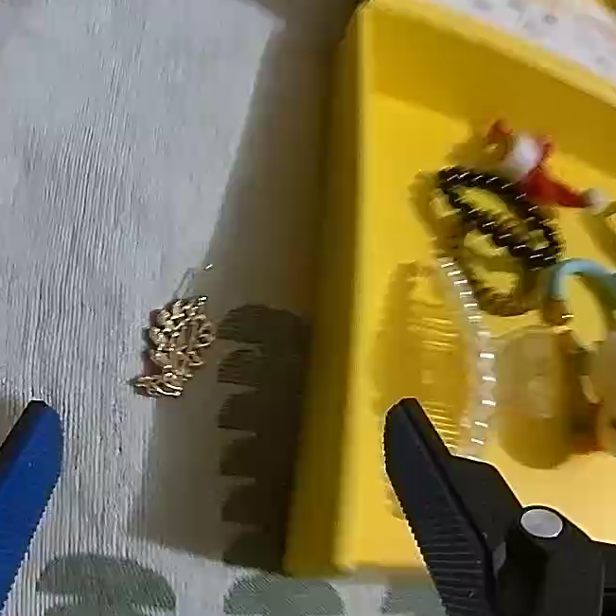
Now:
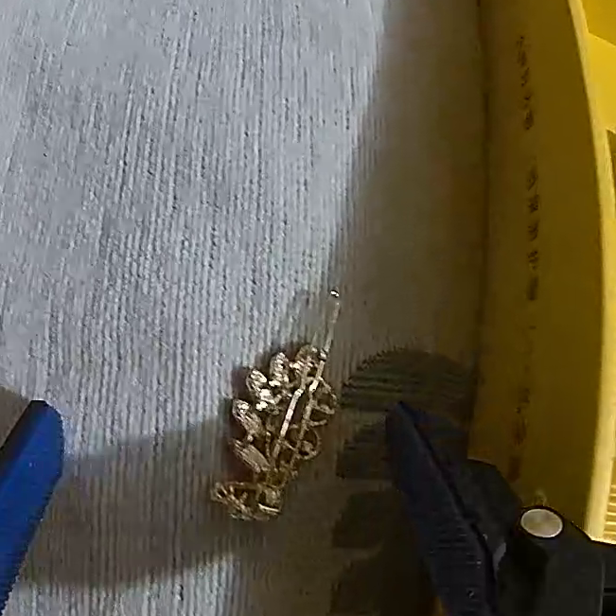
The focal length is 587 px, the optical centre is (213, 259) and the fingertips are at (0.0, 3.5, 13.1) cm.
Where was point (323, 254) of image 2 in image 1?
[205, 246]
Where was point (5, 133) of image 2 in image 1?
[7, 185]
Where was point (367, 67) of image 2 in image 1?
[237, 140]
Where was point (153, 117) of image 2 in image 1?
[102, 170]
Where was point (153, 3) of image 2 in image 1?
[102, 103]
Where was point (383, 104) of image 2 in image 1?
[247, 162]
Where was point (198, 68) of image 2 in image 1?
[130, 142]
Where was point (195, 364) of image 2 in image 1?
[127, 308]
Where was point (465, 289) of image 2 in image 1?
[303, 271]
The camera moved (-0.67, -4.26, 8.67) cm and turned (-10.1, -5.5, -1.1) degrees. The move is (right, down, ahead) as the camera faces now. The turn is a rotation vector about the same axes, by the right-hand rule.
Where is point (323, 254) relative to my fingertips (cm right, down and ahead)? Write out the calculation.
Match in image 1: (205, 246)
Lens distortion: small
With the camera's turn undone = (205, 246) rotated by (10.1, 5.5, 1.1) degrees = (263, 141)
Disparity in y = 141 - 254 = -113 px
Pixels from centre = 141 - 259 = -118 px
Depth = (focal length × move down - pixels from centre × move ahead) / disparity = (587 × (-4.26) - (-118) × 8.67) / (-113) = (-2500.62 - (-1023.06)) / (-113) = -1477.56 / (-113) = 13.1 cm
Right of the camera = (x - centre x) × depth / focal length = (323 - 213) × 13.1 / 587 = 2.5 cm
Down from the camera = (y - centre y) × depth / focal length = (254 - 259) × 13.1 / 587 = -0.1 cm
From the fingertips = (right, down, depth) - fingertips = (2.5, -0.1, 13.1) - (0.0, 3.5, 13.1) = (2.5, -3.6, 0.0) cm
Between the fingers? no
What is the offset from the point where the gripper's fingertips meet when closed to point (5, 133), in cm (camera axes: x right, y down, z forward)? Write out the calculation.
Match in image 1: (7, 185)
Lens distortion: noticeable, but triangulation still works here
With the camera's turn undone = (7, 185) rotated by (10.1, 5.5, 1.1) degrees = (64, 77)
Disparity in x = 64 - 5 = 59 px
Pixels from centre = 64 - 213 = -149 px
Depth = (focal length × move right - pixels from centre × move ahead) / disparity = (587 × (-0.67) - (-149) × 8.67) / 59 = (-393.29 - (-1291.83)) / 59 = 898.54 / 59 = 15.2 cm
Right of the camera ≈ -5.7 cm
Down from the camera ≈ -3.5 cm
From the fingertips = (right, down, depth) - fingertips = (-5.7, -3.5, 15.2) - (0.0, 3.5, 13.1) = (-5.7, -7.0, 2.1) cm
Between the fingers? no
